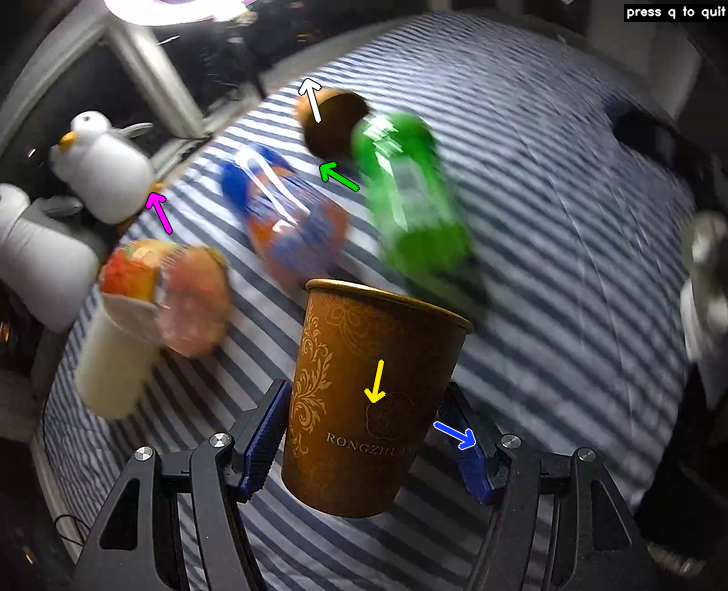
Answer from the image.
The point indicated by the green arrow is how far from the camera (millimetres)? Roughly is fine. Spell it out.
Two hundred forty-seven millimetres
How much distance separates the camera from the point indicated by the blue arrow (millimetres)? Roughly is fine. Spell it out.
Seventy-seven millimetres
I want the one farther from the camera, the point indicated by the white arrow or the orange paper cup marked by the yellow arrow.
The point indicated by the white arrow
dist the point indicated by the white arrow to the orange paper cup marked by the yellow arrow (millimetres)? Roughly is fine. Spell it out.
Four hundred sixty-seven millimetres
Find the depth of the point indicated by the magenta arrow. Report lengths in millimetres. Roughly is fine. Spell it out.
Three hundred nineteen millimetres
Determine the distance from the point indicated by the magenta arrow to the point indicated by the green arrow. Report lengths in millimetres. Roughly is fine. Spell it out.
Three hundred six millimetres
